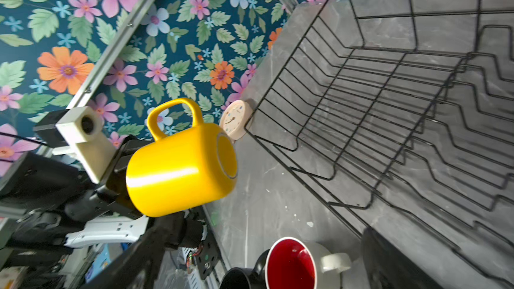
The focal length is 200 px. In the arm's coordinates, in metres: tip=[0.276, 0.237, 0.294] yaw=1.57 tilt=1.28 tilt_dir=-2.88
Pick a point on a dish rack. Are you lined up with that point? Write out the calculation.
Dish rack: pixel (389, 116)
Where the gripper would land if it went straight down: (399, 280)
Gap right in the picture ≈ 0.078 m (measured in the arm's xy plane; from this camera angle, the point appears left of the landing spot)
Gap up in the picture ≈ 0.214 m
Picture right, in the arm's axes = (cos(yaw), sin(yaw)) = (cos(1.57), sin(1.57)) = (0.001, 1.000)
Picture up, in the arm's axes = (-sin(yaw), cos(yaw)) = (-1.000, 0.001)
Move = gap right * picture right + gap up * picture up = 0.078 * (0.001, 1.000) + 0.214 * (-1.000, 0.001) = (-0.214, 0.078) m
Goal = tip + move = (0.276, 0.237) + (-0.214, 0.078) = (0.062, 0.315) m
Distance to move = sqrt((-0.214)^2 + 0.078^2) = 0.228 m
Lined up (within 0.02 m)? 0.228 >= 0.02, so no
